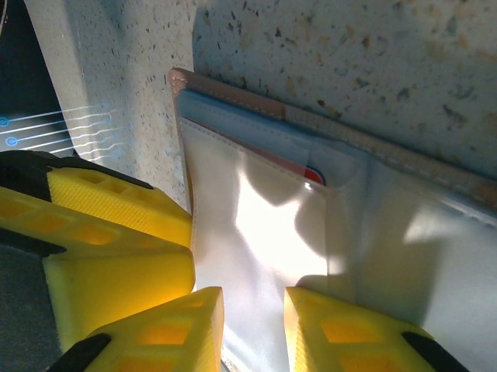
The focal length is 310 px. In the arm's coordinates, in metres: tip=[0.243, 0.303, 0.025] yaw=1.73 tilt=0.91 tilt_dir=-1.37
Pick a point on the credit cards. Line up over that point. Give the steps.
Credit cards: pixel (314, 173)
Going straight down, the gripper lands at: (281, 284)
Gap right in the image ≈ 0.009 m
Gap up in the image ≈ 0.044 m
Image right, in the arm's axes = (cos(yaw), sin(yaw)) = (cos(1.73), sin(1.73)) = (-0.159, 0.987)
Image up, in the arm's axes = (-sin(yaw), cos(yaw)) = (-0.987, -0.159)
Move = gap right × image right + gap up × image up = 0.009 × (-0.159, 0.987) + 0.044 × (-0.987, -0.159) = (-0.045, 0.002) m
Goal = tip + move = (0.243, 0.303) + (-0.045, 0.002) = (0.198, 0.305) m
Length of the move = √((-0.045)² + 0.002²) = 0.045 m
Lined up already (within 0.02 m)? 0.045 ≥ 0.02, so no
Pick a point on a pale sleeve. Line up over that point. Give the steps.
Pale sleeve: pixel (264, 225)
Going straight down, the gripper lands at: (281, 284)
Gap right in the image ≈ -0.008 m
Gap up in the image ≈ 0.020 m
Image right, in the arm's axes = (cos(yaw), sin(yaw)) = (cos(1.73), sin(1.73)) = (-0.159, 0.987)
Image up, in the arm's axes = (-sin(yaw), cos(yaw)) = (-0.987, -0.159)
Move = gap right × image right + gap up × image up = -0.008 × (-0.159, 0.987) + 0.020 × (-0.987, -0.159) = (-0.018, -0.011) m
Goal = tip + move = (0.243, 0.303) + (-0.018, -0.011) = (0.225, 0.292) m
Length of the move = √((-0.018)² + (-0.011)²) = 0.021 m
Lined up already (within 0.02 m)? 0.021 ≥ 0.02, so no
